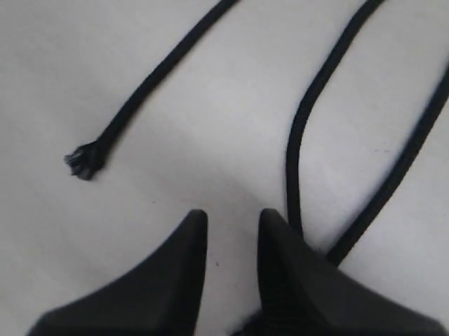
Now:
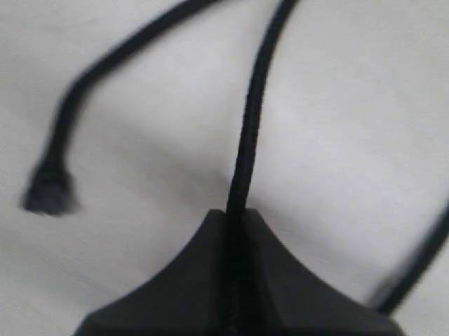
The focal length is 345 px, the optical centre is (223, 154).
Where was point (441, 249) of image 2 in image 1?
[397, 188]
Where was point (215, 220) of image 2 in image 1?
on the gripper
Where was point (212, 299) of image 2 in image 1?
on the gripper
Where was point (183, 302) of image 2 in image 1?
on the gripper
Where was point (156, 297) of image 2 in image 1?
on the gripper
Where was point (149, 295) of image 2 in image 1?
on the gripper
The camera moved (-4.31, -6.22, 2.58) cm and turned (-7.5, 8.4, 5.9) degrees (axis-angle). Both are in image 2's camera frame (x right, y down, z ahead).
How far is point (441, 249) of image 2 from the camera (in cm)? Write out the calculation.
Same point in image 1: (397, 188)
Lens distortion: small
Corrected for the turn = (397, 188) rotated by (7.5, -8.4, -5.9) degrees = (338, 128)
Shift in y = 128 − 249 = -121 px
Pixels from centre = 128 − 154 = -26 px
Depth = (focal length × move down − pixels from centre × move ahead) / shift = (345 × (-6.22) − (-26) × 2.58) / (-121) = (-2145.9 − (-67.08)) / (-121) = -2078.82 / (-121) = 17.2 cm
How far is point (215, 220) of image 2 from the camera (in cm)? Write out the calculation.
Same point in image 1: it moves with the camera, so can't triangulate
Depth by eye ≈ 10.4 cm
